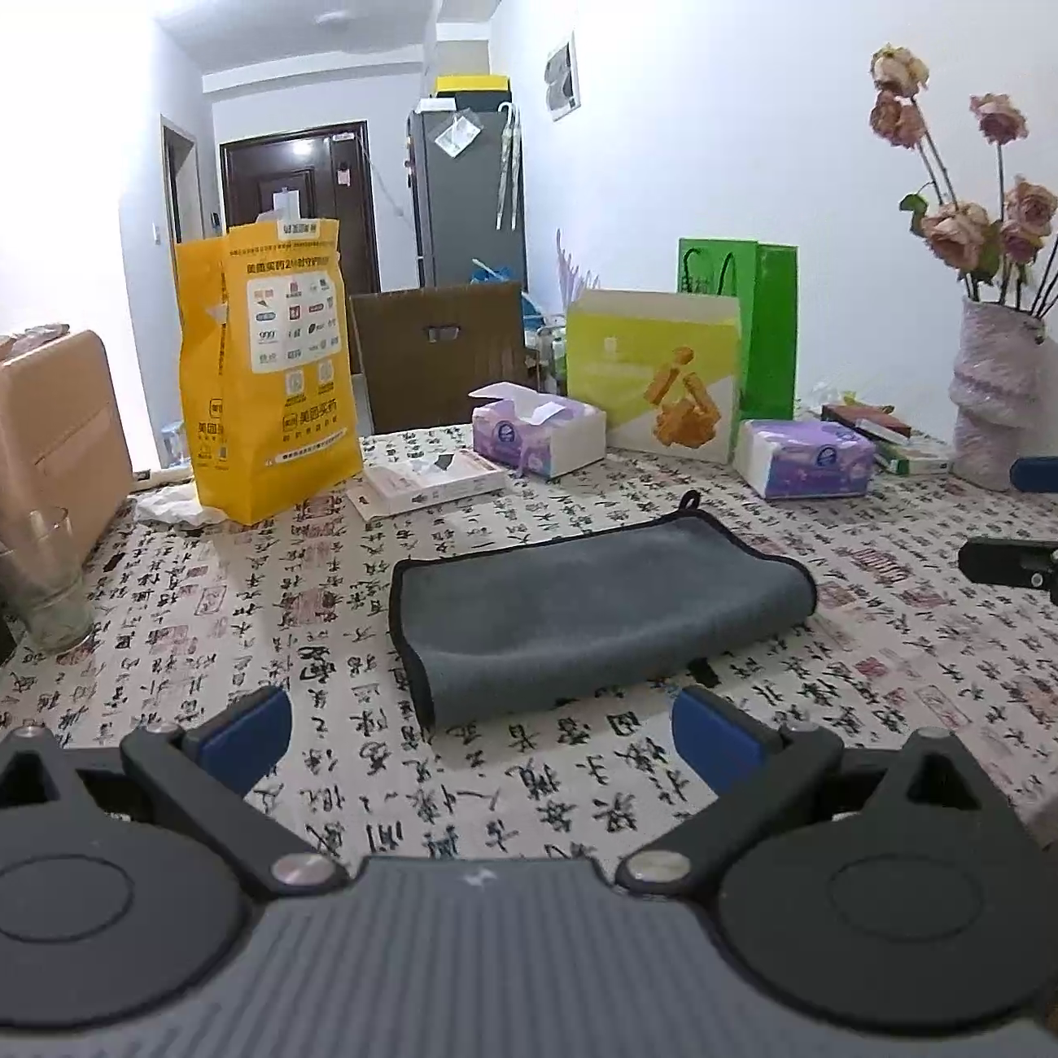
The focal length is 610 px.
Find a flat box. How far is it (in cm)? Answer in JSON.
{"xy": [426, 485], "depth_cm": 62.9}
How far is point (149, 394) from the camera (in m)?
2.65
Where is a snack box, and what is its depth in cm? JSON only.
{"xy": [654, 375], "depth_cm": 68.7}
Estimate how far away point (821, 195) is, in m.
0.91
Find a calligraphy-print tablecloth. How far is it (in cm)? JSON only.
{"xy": [243, 619], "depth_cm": 46.2}
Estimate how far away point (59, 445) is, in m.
0.50
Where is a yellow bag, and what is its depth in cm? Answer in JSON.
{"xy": [272, 367], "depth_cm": 55.9}
